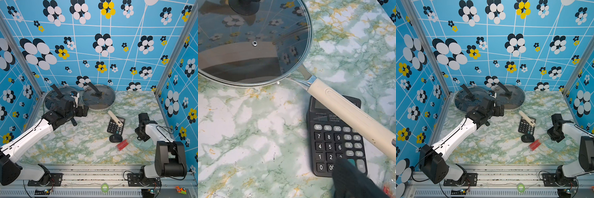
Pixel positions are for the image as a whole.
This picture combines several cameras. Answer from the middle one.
> Compute the norm of the vector from pixel (205, 173) to pixel (298, 167). Answer in centimetres.
~17.3cm
> farther from camera: pixel (205, 173) or pixel (298, 167)?
pixel (298, 167)
> Compute the depth of pixel (386, 73) in camera coordinates. Answer in centimetres.
~58.1cm
